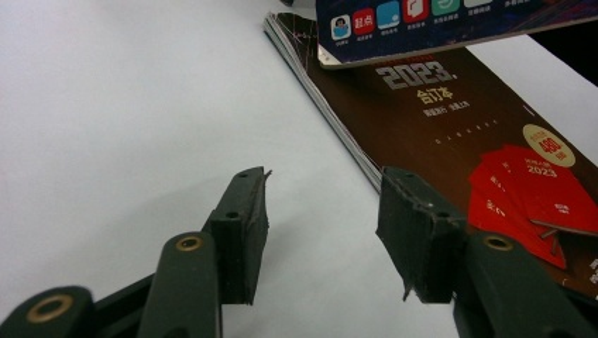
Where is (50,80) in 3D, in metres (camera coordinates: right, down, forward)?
(-0.116, -0.041, 0.142)

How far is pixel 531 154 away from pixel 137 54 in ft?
0.90

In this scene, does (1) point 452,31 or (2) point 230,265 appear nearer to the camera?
(2) point 230,265

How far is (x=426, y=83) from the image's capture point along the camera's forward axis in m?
0.24

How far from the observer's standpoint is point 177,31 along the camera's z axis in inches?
7.43

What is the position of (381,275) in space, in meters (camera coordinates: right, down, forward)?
(0.037, 0.048, 0.137)

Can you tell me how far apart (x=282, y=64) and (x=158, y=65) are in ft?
0.25

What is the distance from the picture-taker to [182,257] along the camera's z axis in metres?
0.06

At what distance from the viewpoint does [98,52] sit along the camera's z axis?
0.16 meters

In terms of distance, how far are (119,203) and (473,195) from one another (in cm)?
18.3

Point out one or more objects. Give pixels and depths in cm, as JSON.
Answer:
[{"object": "flat magazine", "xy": [457, 133], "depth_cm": 21.1}]

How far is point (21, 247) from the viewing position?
0.334 feet

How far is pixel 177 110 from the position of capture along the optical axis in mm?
154

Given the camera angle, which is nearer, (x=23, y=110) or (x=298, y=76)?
(x=23, y=110)

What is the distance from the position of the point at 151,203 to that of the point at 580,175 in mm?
290

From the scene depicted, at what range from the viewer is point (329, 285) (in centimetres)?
12.7

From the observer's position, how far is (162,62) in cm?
17.0

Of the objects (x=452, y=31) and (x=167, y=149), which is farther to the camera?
(x=452, y=31)
